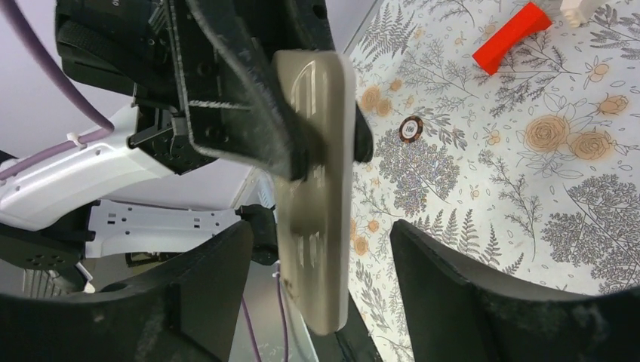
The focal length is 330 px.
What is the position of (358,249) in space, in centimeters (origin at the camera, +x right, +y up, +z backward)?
(5.4, -10.0, -50.8)

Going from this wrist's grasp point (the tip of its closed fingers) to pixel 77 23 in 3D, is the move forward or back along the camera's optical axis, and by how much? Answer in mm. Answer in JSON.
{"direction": "forward", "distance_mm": 39}

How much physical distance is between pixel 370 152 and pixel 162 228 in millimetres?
398

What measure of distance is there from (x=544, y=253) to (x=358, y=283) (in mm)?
257

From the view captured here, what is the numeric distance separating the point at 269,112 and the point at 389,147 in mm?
401

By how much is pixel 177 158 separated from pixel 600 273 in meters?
0.384

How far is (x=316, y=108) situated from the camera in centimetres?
11.6

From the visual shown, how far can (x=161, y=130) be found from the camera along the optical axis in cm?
26.7

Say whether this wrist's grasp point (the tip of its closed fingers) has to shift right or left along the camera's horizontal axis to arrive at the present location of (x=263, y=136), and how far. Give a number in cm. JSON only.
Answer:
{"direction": "left", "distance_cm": 2.2}

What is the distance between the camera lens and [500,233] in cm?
35.0

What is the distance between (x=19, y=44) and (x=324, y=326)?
0.664m

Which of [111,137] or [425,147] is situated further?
[425,147]

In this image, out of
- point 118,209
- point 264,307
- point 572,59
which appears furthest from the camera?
point 264,307

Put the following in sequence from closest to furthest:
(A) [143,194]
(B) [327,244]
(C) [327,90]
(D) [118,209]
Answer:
1. (C) [327,90]
2. (B) [327,244]
3. (D) [118,209]
4. (A) [143,194]

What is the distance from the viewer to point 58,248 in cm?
36.3

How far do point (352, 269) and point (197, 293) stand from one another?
1.460 feet

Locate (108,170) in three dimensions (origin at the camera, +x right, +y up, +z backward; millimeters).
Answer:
(-195, 13, -294)

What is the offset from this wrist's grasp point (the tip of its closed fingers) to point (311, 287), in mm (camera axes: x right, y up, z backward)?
(-5, -30, -5)

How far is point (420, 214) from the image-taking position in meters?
0.433

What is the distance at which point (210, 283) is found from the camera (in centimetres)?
9.6

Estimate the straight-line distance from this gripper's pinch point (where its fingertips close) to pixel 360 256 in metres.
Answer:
0.371

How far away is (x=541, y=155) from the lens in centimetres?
33.3

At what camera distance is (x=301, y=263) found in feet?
0.506

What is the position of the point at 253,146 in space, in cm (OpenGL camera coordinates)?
(-2.9, 1.6, -13.7)

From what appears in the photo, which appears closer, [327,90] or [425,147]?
[327,90]

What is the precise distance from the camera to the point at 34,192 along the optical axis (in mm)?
302

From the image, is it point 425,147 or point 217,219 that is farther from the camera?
point 217,219
